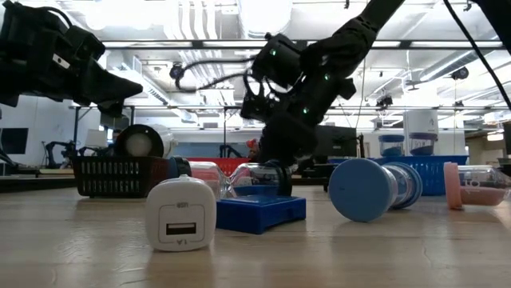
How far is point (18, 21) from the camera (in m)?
0.388
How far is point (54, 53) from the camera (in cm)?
34.4
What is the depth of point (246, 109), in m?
0.368
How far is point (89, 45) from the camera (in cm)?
41.0
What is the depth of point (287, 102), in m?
0.370
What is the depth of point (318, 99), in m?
0.367
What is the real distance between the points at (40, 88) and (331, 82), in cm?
42.3
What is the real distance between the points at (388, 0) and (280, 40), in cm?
16.8
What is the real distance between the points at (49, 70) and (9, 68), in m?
0.099
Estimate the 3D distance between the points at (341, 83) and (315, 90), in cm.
4.2
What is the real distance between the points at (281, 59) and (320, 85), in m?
0.068
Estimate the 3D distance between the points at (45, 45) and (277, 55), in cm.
29.2
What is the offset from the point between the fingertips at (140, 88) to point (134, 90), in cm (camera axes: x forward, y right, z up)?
-0.7, -0.5, -0.5
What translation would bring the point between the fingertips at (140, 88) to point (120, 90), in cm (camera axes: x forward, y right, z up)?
-1.3, -2.4, -0.6
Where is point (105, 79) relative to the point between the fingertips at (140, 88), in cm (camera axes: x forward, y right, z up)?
-1.3, -4.5, 1.0
